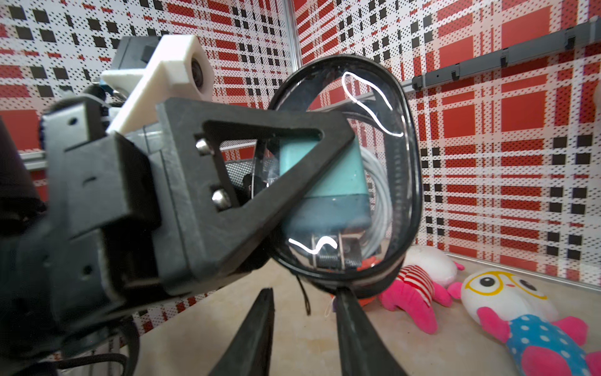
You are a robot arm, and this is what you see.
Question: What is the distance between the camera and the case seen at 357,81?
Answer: 0.108 m.

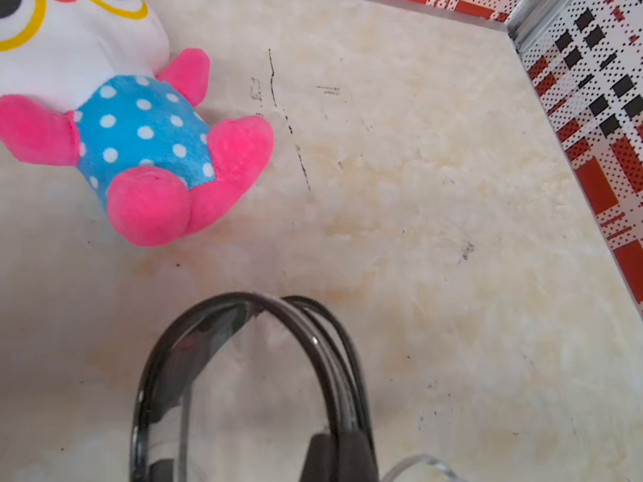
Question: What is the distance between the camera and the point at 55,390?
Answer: 0.220 m.

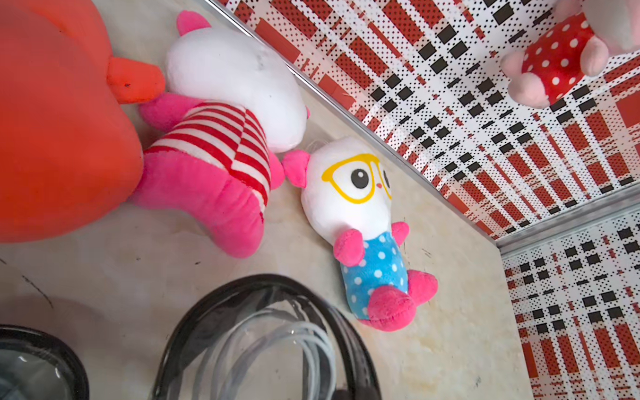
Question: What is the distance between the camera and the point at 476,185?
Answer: 0.665 m.

